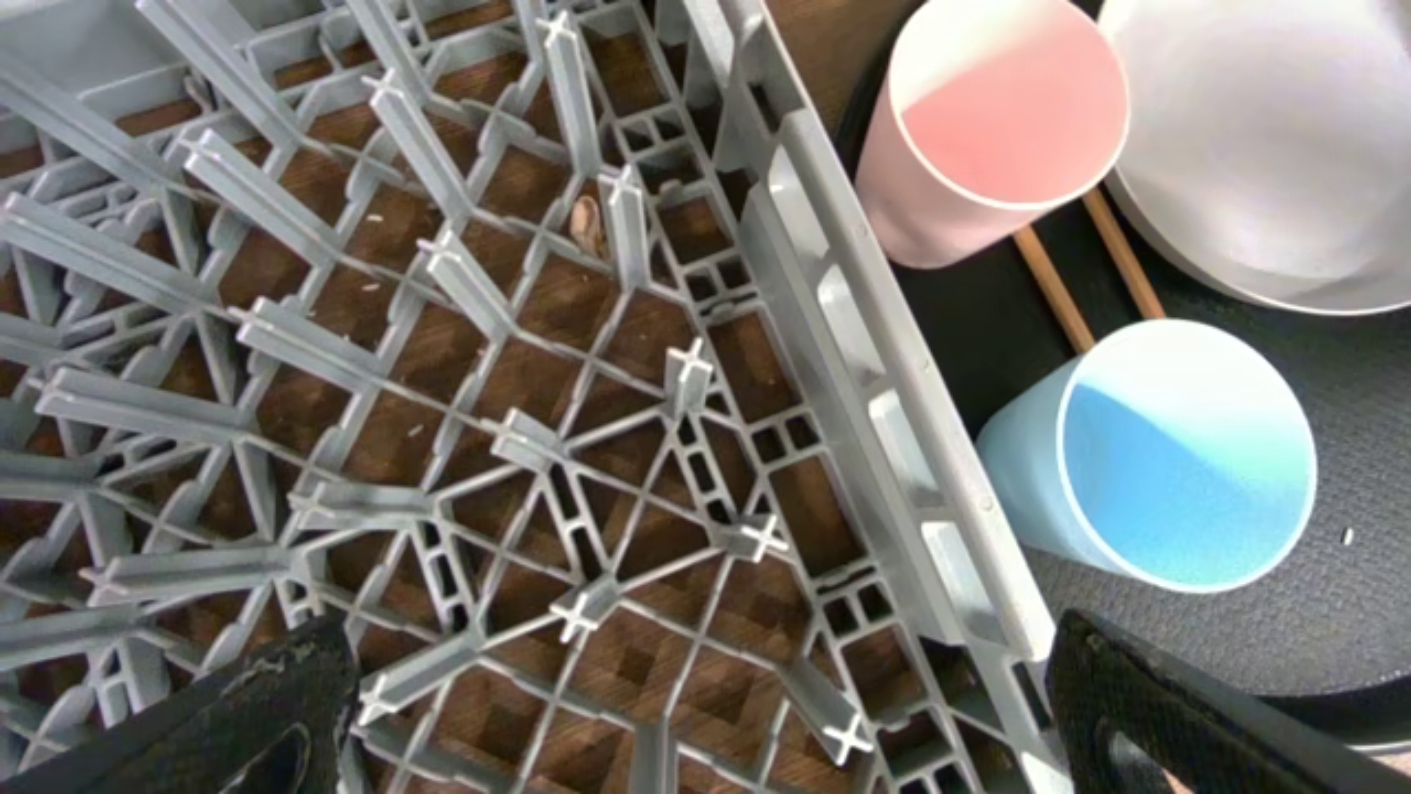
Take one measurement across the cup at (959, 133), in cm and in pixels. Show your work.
Physical span ≈ 7.8 cm
Edges: (869, 133), (1125, 133)
Apparent span = 1125 - 869 = 256 px
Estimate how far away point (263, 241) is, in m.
0.29
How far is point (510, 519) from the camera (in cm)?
26.8
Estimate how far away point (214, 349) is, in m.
0.27
